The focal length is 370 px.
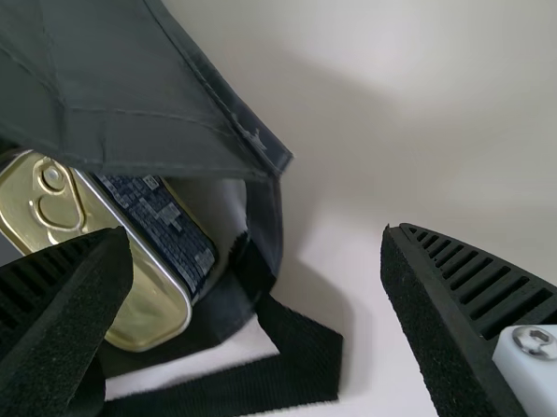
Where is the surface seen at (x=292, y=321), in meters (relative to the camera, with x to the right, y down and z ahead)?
(0.007, 0.054, 0.174)

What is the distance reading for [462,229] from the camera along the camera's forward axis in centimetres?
15.2

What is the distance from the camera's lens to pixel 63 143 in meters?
0.089

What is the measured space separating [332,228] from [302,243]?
1.7 centimetres

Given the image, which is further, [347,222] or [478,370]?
[347,222]

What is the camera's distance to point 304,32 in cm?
21.1

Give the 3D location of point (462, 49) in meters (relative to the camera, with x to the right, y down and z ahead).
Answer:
(0.084, -0.073, 0.167)

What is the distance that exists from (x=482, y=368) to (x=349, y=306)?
10.7 centimetres

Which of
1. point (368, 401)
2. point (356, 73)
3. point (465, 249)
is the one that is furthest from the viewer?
point (356, 73)

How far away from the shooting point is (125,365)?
17.3 cm

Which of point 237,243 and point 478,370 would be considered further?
point 237,243

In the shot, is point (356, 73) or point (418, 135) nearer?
point (418, 135)

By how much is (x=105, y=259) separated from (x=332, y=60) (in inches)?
6.17

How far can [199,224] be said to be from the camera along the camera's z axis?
19.8 centimetres

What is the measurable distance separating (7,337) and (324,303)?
0.129 metres

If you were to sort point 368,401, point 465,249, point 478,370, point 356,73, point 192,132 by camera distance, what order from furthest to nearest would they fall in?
point 356,73, point 368,401, point 192,132, point 465,249, point 478,370

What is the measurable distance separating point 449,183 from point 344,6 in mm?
116

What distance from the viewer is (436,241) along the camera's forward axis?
10.0cm

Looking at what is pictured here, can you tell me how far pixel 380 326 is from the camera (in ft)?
0.520

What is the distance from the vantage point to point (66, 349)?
0.255 ft

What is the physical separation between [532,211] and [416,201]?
4.4 cm

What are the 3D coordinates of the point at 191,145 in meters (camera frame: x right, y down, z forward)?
(-0.027, -0.019, 0.113)

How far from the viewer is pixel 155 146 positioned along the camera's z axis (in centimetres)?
10.5
